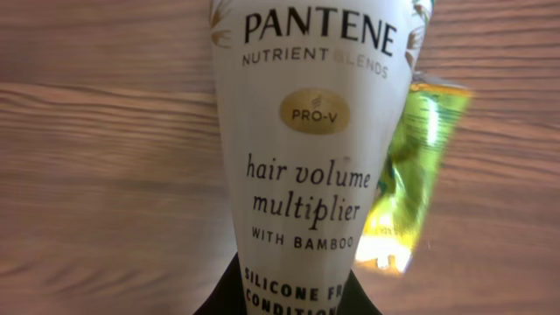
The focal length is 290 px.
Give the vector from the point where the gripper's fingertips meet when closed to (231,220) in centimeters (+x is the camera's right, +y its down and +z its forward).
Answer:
(-4.3, 2.0, 15.3)

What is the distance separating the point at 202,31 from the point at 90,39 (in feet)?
0.271

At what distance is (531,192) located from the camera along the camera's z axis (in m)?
0.241

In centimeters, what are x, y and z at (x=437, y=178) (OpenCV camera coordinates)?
(13.1, 1.7, 23.8)

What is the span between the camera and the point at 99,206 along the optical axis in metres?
0.245

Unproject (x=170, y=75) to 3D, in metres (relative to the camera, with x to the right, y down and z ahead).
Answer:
(-0.084, -0.062, 0.213)

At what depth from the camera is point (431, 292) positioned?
0.274m

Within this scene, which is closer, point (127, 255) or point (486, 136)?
point (486, 136)

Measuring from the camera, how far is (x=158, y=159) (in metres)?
0.232

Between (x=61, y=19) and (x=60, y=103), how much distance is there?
6.1 cm

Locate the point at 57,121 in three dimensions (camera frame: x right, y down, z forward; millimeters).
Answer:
(-178, -29, 223)

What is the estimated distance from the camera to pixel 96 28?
203 millimetres

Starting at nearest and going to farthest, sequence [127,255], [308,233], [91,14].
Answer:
[308,233] → [91,14] → [127,255]

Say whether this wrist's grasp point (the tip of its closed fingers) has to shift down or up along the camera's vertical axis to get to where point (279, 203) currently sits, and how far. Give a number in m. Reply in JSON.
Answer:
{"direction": "up", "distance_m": 0.025}

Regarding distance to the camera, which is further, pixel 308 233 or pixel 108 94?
pixel 108 94

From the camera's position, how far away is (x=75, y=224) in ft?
0.819

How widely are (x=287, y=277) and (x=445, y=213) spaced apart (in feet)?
0.792

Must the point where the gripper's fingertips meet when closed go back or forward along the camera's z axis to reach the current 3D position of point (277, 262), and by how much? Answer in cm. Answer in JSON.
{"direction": "back", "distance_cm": 4.0}

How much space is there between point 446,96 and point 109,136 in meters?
0.241

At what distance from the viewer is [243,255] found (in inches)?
2.40

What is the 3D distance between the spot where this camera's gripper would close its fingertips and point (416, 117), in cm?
11.8

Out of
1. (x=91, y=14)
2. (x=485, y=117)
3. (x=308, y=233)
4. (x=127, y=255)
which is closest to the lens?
(x=308, y=233)

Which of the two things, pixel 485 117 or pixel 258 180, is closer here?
pixel 258 180

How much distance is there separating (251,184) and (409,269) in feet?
0.863

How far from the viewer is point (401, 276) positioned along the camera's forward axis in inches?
10.55

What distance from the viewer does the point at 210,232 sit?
0.829 ft

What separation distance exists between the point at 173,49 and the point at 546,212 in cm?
33.9
